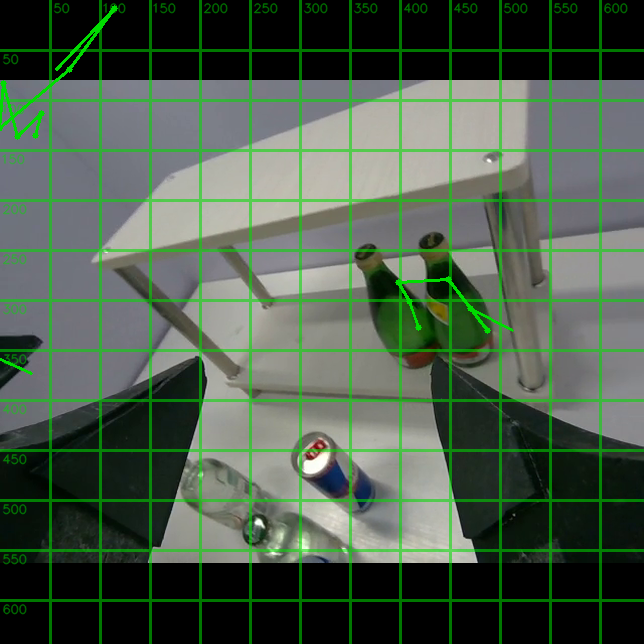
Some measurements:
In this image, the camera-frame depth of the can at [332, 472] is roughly four hundred nineteen millimetres.
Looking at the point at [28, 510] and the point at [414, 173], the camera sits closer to the point at [28, 510].
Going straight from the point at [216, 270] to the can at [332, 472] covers seven hundred forty-one millimetres.
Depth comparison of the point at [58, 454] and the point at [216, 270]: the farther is the point at [216, 270].
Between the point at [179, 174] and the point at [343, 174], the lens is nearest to the point at [343, 174].
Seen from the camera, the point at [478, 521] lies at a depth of ninety-nine millimetres.
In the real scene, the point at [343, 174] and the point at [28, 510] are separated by three hundred twenty-two millimetres, point to point.
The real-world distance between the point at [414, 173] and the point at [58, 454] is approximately two hundred eighty millimetres.
